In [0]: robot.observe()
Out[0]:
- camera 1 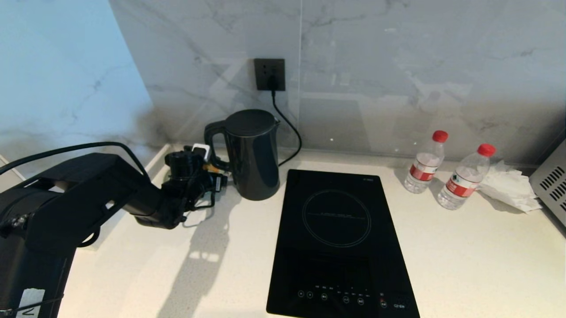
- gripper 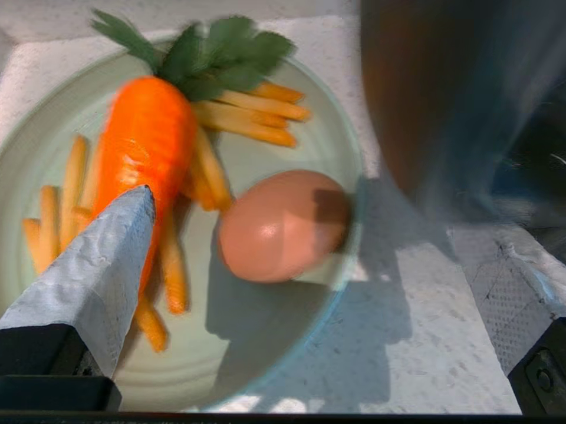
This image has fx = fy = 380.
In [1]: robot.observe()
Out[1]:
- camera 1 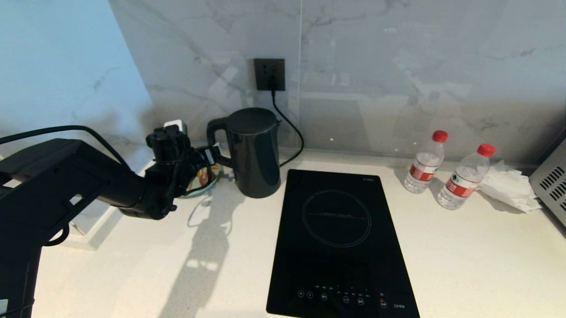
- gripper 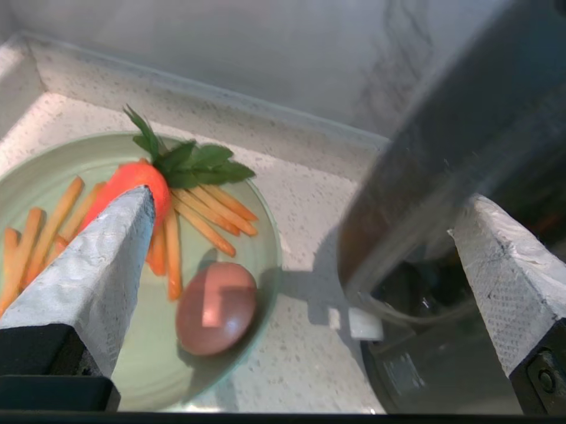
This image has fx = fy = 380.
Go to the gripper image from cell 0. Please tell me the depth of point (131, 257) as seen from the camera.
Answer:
100 millimetres.
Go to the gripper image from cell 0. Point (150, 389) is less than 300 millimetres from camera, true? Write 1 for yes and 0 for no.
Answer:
1
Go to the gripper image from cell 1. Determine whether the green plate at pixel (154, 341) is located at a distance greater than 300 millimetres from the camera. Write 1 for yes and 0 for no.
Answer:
0
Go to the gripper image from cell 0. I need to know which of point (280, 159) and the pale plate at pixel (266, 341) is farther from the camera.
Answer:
Point (280, 159).
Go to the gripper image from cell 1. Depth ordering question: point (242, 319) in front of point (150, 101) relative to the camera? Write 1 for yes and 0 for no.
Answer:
1
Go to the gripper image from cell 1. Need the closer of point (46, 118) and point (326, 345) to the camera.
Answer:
Point (326, 345).
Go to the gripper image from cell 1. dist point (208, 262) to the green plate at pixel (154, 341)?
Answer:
65 millimetres.
